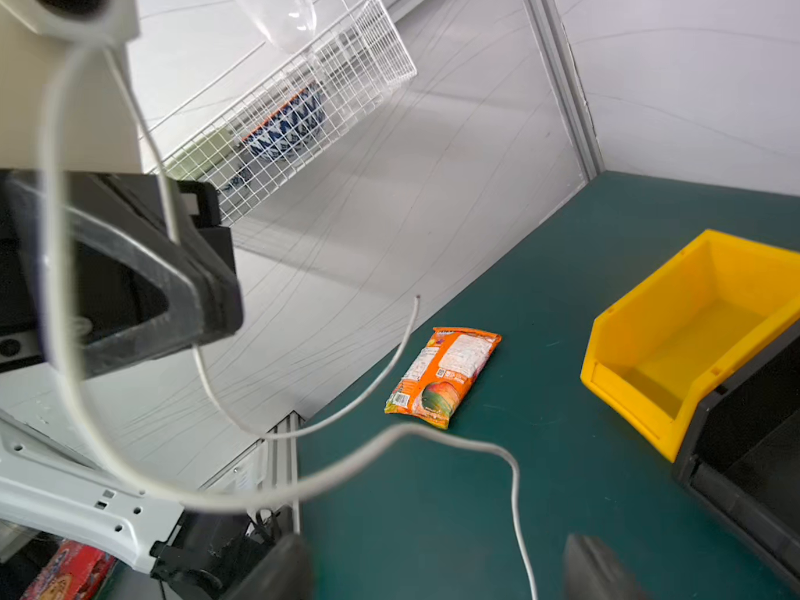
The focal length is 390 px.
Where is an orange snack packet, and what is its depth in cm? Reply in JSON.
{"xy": [440, 377], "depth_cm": 54.9}
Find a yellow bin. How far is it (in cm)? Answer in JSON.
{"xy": [727, 294], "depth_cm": 39.6}
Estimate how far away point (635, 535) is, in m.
0.323
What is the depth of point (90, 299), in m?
0.134
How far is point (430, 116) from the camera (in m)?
0.633
